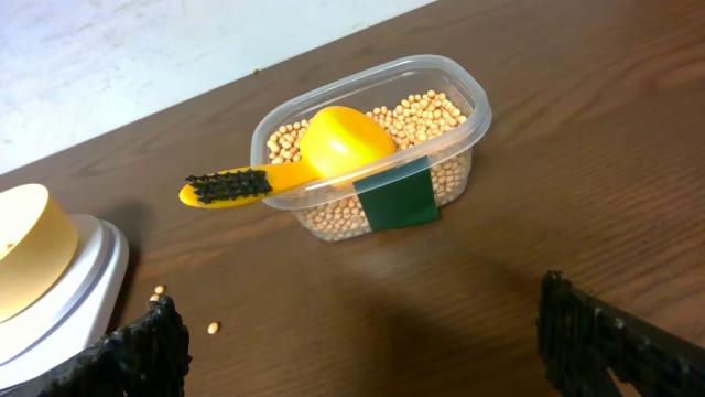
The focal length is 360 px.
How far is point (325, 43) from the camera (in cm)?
54.6
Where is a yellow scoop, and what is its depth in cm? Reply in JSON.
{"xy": [346, 141], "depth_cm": 21.8}
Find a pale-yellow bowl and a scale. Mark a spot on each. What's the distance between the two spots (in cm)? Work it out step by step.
Pale-yellow bowl: pixel (38, 229), depth: about 25.7 cm
Scale: pixel (60, 325), depth: about 26.1 cm
Difference across the image: about 7.2 cm
Depth difference = 26.1 - 25.7 = 0.4 cm
Total distance = sqrt(difference across the image^2 + depth difference^2) = sqrt(7.2^2 + 0.4^2) = 7.2 cm
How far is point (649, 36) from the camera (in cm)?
32.7
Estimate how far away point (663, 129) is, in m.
0.252
